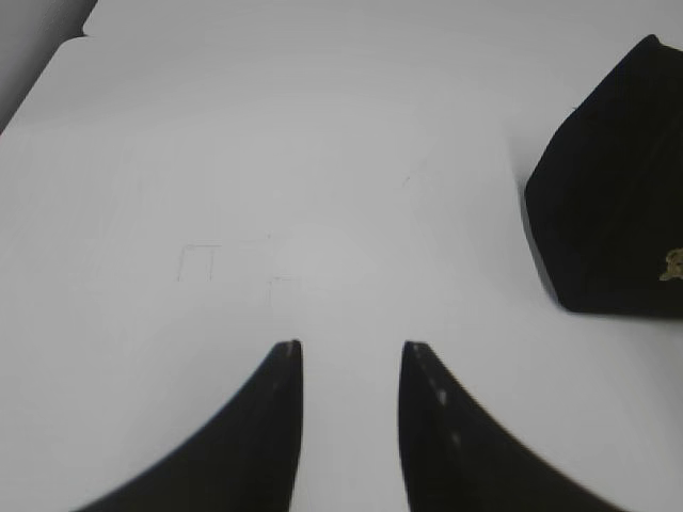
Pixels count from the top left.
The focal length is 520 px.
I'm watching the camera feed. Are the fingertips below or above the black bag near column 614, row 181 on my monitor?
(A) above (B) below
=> (B) below
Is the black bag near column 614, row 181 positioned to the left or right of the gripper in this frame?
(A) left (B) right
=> (B) right
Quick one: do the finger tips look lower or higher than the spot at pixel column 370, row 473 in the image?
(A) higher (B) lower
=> (A) higher
